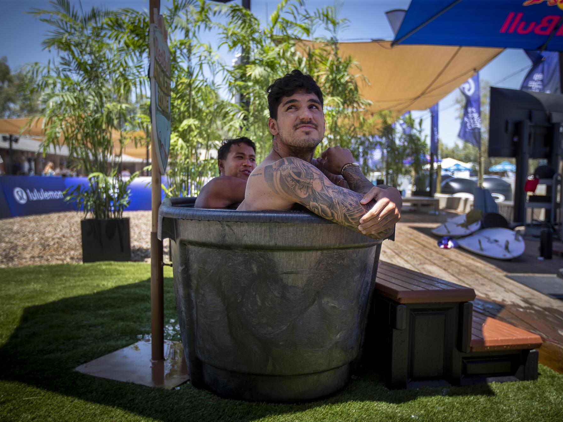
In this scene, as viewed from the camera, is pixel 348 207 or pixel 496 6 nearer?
pixel 348 207

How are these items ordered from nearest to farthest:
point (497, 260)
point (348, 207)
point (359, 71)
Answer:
point (348, 207) < point (497, 260) < point (359, 71)

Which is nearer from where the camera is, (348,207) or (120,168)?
(348,207)

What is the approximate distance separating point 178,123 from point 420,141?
341 inches

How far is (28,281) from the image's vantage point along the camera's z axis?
3914mm

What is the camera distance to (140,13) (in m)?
4.05

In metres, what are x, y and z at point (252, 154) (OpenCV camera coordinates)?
(-0.19, -0.37, 2.57)

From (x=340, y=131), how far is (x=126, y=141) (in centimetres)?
277

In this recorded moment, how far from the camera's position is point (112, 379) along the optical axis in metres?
1.89

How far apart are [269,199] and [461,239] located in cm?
430

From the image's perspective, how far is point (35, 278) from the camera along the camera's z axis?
4.03 meters

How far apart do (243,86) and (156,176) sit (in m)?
2.41

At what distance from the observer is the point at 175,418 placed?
5.04 ft

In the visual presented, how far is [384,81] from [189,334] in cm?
942

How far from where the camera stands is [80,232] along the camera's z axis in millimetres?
7229

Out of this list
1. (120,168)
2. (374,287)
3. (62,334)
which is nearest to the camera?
(374,287)

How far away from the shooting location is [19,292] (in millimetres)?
3450

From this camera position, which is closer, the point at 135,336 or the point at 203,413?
the point at 203,413

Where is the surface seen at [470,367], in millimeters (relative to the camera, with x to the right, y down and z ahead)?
(911, 756, 1888)

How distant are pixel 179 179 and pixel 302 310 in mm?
3530

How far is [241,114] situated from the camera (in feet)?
13.9

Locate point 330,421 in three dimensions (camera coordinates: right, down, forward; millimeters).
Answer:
(185, 794, 1489)

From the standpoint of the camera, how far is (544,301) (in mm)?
2844
